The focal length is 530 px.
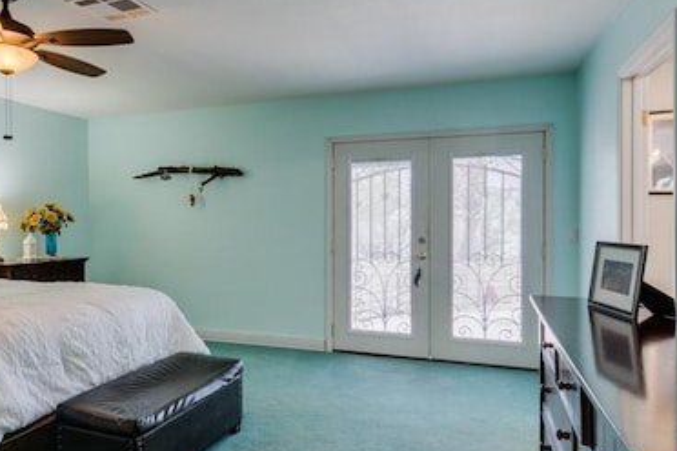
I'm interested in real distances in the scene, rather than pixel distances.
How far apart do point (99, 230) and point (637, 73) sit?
5.17m

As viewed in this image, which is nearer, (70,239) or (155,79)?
(155,79)

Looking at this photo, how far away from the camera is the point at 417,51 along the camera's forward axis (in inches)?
147

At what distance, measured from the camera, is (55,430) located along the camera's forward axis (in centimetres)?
231

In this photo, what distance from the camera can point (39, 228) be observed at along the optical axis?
15.1 ft

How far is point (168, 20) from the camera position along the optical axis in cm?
294

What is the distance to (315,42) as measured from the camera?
344cm

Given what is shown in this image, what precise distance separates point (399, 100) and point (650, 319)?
11.1 feet

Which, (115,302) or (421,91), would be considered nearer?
(115,302)

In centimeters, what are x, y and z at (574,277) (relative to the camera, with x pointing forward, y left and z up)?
(449, -183, -41)

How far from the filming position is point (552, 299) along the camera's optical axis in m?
2.25

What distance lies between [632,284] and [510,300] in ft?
9.76

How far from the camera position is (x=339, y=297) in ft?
16.6

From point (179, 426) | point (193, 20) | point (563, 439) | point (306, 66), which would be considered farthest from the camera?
point (306, 66)

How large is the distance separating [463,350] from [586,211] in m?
1.53

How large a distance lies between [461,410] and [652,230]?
5.25 ft

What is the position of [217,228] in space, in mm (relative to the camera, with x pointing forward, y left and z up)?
(5323, 1273, -25)

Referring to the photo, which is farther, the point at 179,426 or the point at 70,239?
the point at 70,239

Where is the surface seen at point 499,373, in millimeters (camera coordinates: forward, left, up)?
(4527, -1270, -1201)

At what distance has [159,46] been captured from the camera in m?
3.36

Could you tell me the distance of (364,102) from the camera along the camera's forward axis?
4.92 metres

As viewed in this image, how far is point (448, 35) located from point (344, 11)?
0.81 metres

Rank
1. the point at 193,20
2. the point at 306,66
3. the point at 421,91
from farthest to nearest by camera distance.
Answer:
the point at 421,91 > the point at 306,66 > the point at 193,20
